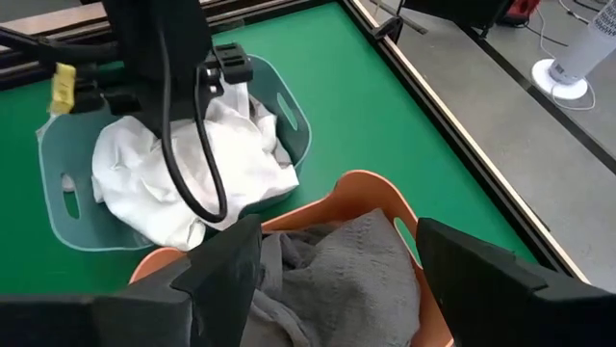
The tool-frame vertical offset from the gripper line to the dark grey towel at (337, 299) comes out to 0.151 meters down.
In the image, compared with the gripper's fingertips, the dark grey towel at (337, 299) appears lower.
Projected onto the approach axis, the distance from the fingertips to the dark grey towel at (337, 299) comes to 0.132 meters.
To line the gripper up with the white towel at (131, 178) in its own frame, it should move 0.207 meters left and 0.065 meters down.
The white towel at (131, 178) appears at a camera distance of 0.335 meters.
